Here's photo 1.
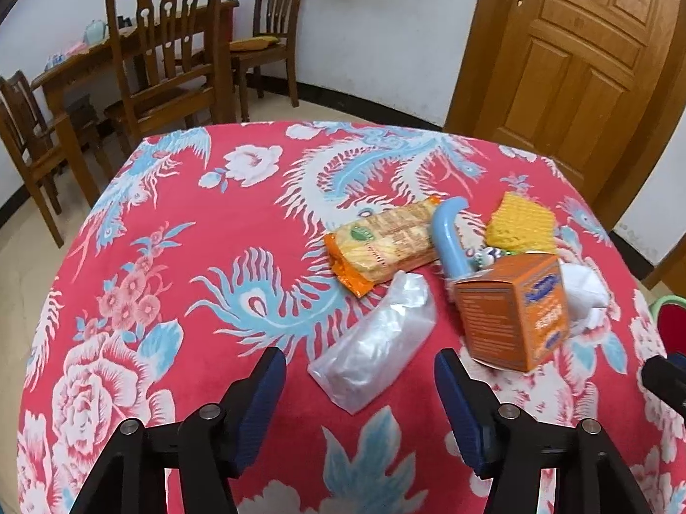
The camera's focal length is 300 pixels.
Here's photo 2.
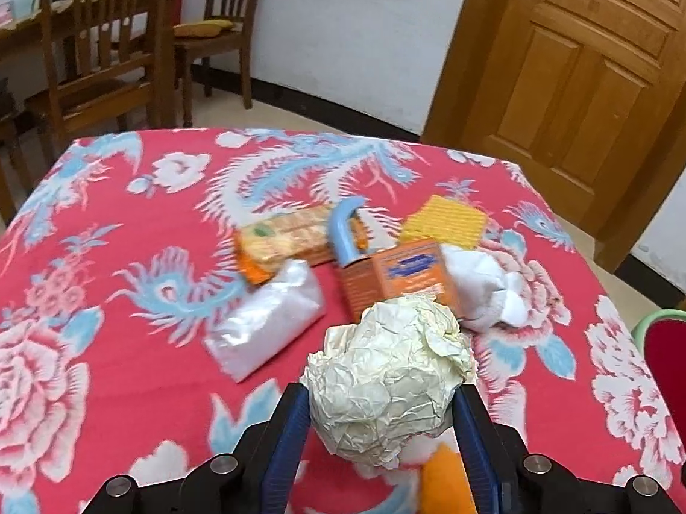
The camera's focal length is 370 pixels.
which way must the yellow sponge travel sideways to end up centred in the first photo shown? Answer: Left
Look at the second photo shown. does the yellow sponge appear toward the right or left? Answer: Right
